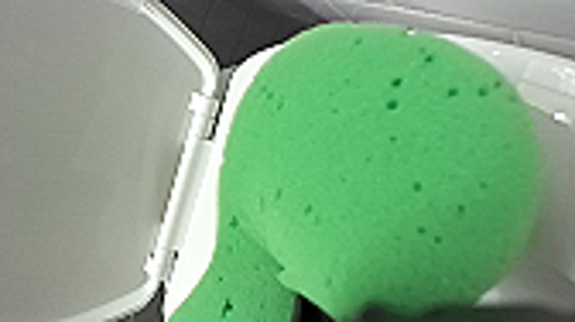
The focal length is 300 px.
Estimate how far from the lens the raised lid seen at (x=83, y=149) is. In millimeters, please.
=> 270mm.
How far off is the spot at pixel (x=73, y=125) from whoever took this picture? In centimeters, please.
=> 26.0cm.
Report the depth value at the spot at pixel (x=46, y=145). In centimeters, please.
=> 25.2cm.
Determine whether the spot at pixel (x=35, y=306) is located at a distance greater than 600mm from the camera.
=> No.
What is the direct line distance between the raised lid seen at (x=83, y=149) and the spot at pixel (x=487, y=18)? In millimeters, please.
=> 331mm.
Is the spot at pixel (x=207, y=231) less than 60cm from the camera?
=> Yes.
